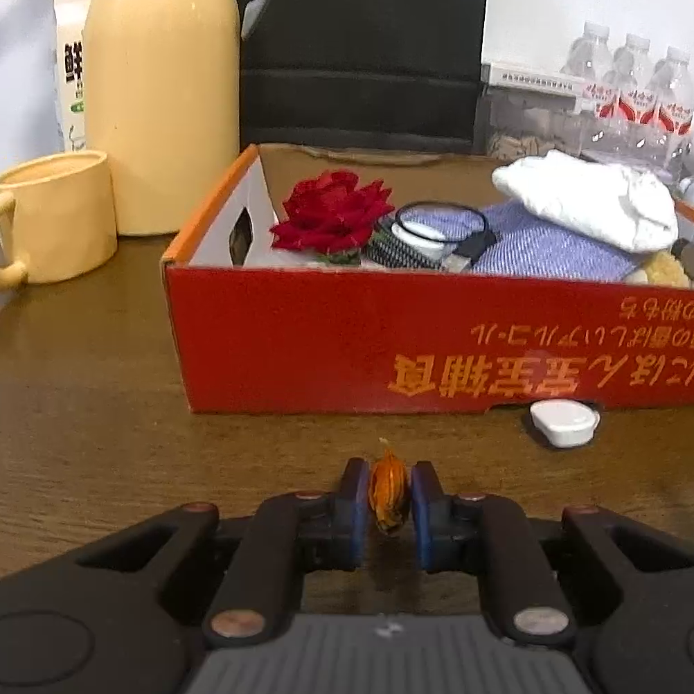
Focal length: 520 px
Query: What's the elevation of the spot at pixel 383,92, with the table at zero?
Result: roughly 0.105 m
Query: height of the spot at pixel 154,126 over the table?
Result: roughly 0.092 m
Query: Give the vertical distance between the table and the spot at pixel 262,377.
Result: roughly 0.022 m
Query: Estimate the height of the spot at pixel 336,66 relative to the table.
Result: roughly 0.130 m
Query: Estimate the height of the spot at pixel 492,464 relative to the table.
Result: roughly 0.000 m
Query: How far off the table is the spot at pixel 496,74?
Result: roughly 0.136 m
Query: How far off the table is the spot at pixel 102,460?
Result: roughly 0.000 m
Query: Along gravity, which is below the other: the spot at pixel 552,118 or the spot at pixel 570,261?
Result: the spot at pixel 570,261
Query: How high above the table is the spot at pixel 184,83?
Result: roughly 0.124 m
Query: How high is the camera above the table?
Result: roughly 0.148 m
